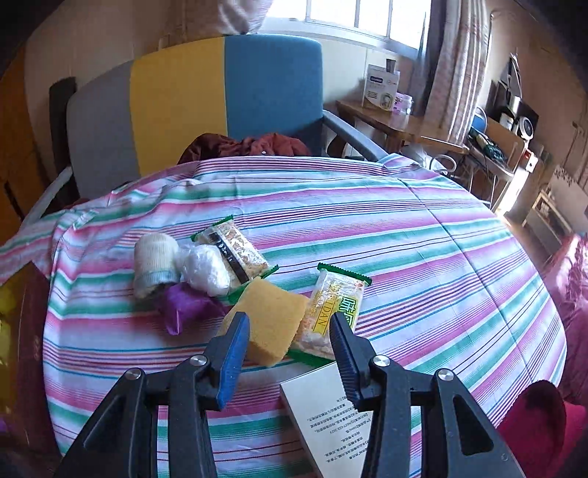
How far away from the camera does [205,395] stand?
6.1 cm

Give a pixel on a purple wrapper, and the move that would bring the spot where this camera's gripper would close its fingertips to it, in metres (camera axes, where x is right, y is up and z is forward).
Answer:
(184, 307), offset (-0.093, -0.008, 0.051)

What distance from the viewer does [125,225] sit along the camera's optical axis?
28.7cm

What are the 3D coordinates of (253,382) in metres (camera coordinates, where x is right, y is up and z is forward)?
(-0.031, -0.109, 0.172)

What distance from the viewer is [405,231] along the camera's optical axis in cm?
31.5

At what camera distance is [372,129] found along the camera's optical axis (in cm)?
115.7

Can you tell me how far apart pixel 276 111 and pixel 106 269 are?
0.769 meters

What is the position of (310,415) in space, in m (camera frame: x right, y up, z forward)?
(0.013, -0.098, 0.115)

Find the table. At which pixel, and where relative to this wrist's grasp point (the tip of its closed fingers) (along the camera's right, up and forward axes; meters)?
(423,235), offset (0.211, 0.070, 0.183)

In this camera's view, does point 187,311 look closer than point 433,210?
Yes

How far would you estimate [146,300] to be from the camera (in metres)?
0.215

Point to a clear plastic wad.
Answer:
(204, 270)

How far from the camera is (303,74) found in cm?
64.9

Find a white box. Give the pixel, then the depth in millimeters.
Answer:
(323, 416), 114 millimeters

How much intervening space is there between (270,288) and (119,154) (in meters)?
0.912

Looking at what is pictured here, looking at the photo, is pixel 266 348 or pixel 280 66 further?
pixel 280 66

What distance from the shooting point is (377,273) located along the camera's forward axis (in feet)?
0.850

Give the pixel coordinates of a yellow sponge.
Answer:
(274, 325)

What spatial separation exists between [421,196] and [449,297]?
238 mm

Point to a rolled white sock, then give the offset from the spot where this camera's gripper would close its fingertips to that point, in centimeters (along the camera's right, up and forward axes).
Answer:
[153, 267], offset (-14.0, 2.6, 7.2)

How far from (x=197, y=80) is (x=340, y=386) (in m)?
0.919

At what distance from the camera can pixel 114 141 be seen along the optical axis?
23.81 inches

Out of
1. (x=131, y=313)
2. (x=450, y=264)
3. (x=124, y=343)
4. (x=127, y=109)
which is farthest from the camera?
(x=127, y=109)
